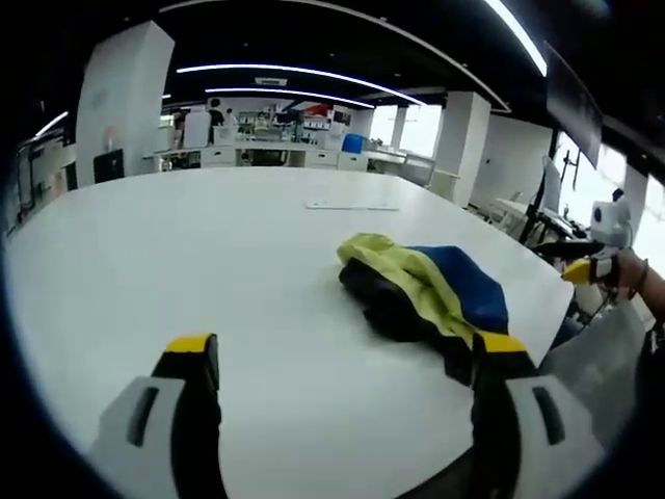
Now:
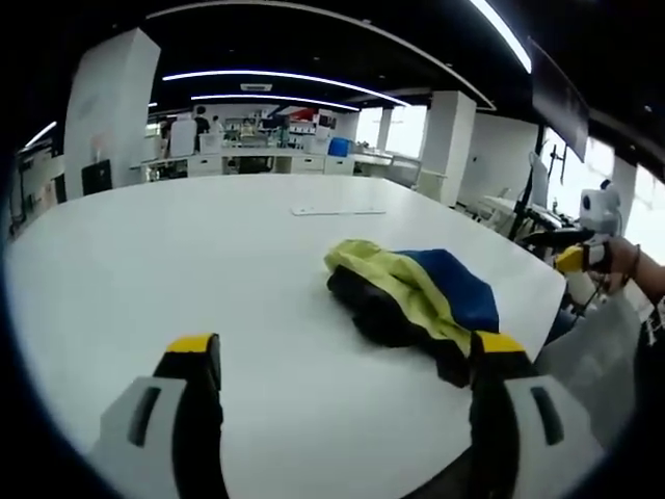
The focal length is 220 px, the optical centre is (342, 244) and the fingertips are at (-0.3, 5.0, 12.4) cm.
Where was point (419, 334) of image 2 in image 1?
[429, 329]
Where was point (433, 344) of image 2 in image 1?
[442, 341]
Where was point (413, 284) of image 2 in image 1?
[424, 280]
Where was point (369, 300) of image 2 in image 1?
[380, 293]
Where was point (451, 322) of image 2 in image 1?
[461, 320]
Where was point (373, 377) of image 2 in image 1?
[379, 374]
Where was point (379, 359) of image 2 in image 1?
[388, 353]
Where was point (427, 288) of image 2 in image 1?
[438, 285]
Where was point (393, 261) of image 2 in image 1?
[406, 256]
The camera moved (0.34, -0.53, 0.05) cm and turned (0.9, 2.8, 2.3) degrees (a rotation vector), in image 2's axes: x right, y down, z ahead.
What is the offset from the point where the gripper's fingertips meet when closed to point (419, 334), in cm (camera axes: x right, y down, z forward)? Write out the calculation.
Match in image 1: (429, 329)
Lens distortion: too large to triangulate
Depth ≈ 22.8 cm
Right of the camera ≈ 8.9 cm
Down from the camera ≈ 10.4 cm
From the fingertips = (right, down, depth) - fingertips = (8.9, 10.4, 22.8) - (-0.3, 5.0, 12.4) = (9.2, 5.4, 10.4) cm
If I closed now, would that point be between the fingertips? no
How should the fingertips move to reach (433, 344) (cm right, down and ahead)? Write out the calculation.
Match in image 1: (442, 341)
Lens distortion: too large to triangulate
Depth ≈ 22.2 cm
Right of the camera ≈ 10.7 cm
Down from the camera ≈ 11.7 cm
From the fingertips = (right, down, depth) - fingertips = (10.7, 11.7, 22.2) - (-0.3, 5.0, 12.4) = (11.0, 6.7, 9.8) cm
If I closed now, would that point be between the fingertips? no
